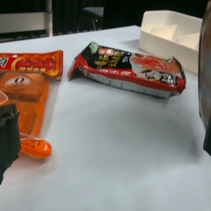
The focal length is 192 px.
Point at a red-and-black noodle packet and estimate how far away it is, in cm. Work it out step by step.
Location: (132, 67)
Opposite edges: (74, 59), (186, 81)
Apparent span = √((186 - 74)² + (81 - 59)²) = 114 px
Actual span ≈ 19.5 cm
Distance from the camera = focal length · actual span / apparent span = 192 · 19.5 / 114 = 32.8 cm
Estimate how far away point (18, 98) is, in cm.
25.3
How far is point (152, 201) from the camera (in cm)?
17.9
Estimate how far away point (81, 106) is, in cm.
28.5
